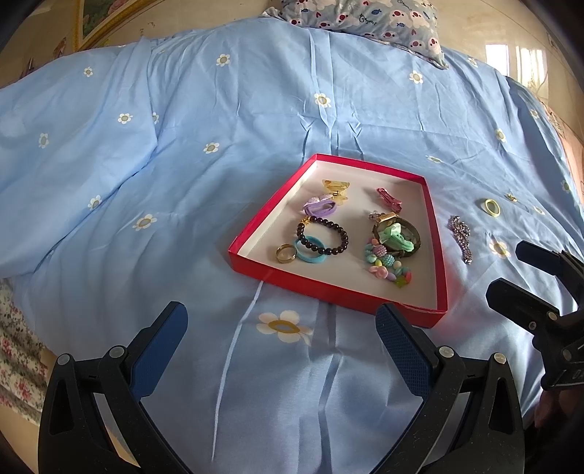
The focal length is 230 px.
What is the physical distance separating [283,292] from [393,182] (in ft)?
0.981

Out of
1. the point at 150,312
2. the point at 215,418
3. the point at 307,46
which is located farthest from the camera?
the point at 307,46

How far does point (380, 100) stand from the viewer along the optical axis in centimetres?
49.8

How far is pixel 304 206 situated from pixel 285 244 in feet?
0.220

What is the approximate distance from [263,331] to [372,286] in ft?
0.374

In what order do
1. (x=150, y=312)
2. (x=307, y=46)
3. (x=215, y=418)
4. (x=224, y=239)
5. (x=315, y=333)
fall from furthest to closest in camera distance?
(x=307, y=46), (x=224, y=239), (x=150, y=312), (x=315, y=333), (x=215, y=418)

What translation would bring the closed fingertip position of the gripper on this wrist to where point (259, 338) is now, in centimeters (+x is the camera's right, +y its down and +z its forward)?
(-1.7, 4.2, 3.1)

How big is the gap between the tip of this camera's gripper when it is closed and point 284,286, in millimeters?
78

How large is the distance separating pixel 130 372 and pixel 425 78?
2.692 feet

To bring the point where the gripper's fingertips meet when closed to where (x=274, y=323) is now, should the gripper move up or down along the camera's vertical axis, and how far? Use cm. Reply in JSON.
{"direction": "down", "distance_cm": 3.6}

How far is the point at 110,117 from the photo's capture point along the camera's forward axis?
486 millimetres

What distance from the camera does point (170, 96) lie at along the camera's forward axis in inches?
22.61

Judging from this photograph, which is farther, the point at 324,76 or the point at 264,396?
the point at 324,76

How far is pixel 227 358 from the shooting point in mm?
145

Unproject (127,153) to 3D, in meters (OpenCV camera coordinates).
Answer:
(-0.461, -0.256, 0.519)

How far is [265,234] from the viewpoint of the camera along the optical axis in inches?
10.78

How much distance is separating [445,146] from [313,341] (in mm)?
606

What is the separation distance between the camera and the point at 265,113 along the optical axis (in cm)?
54.2

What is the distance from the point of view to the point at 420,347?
67mm

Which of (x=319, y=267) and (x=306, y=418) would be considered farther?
(x=319, y=267)

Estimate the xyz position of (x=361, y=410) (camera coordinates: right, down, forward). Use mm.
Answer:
(55, 118, 115)

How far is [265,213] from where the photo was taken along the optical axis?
10.73 inches

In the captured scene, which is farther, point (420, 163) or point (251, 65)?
point (251, 65)

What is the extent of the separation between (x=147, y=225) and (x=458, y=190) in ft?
1.886

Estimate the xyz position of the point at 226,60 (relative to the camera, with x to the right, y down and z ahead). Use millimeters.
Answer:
(-167, -537, 502)

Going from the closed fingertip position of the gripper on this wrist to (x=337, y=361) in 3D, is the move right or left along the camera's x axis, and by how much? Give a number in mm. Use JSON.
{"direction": "right", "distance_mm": 40}

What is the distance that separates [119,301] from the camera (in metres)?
0.224
